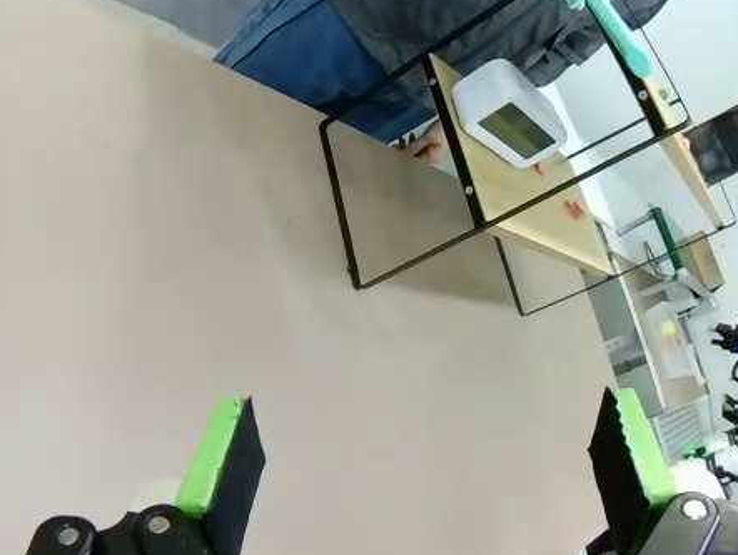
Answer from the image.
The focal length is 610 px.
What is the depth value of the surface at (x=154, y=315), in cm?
Estimated at 41.4 cm.

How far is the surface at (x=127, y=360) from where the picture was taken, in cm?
It's about 38.2 cm away.

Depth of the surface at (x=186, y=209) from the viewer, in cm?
Its depth is about 47.3 cm.

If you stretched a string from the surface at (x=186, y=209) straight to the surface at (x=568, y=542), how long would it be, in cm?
~67.5 cm

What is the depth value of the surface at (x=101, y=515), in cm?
It's roughly 32.2 cm from the lens.

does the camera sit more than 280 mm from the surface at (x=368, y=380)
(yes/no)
yes

